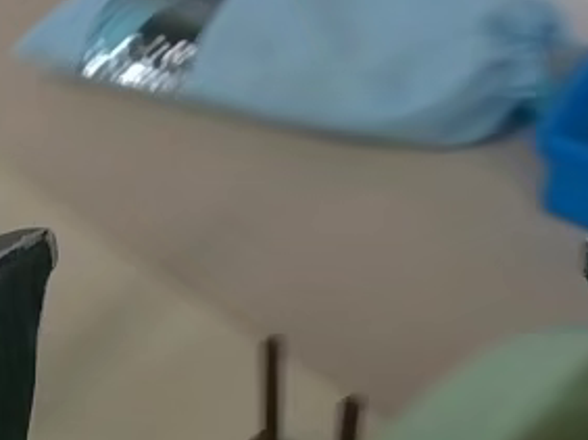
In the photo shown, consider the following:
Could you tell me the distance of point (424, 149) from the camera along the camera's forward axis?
544 millimetres

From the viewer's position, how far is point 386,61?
545mm

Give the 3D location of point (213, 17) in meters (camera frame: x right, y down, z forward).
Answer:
(-0.055, -0.139, 0.563)

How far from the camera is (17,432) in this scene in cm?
8.6

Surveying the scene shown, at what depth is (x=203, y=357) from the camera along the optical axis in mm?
401

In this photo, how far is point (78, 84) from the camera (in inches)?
22.30

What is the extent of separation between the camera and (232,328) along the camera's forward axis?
1.367 ft

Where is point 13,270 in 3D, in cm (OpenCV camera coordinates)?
(-3.0, 0.5, 8.8)

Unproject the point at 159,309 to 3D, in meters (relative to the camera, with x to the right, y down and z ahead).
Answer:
(-0.068, 0.045, 0.423)

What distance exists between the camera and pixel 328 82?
53.6cm

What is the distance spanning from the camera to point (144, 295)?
1.409ft

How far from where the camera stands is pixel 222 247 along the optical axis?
18.14 inches
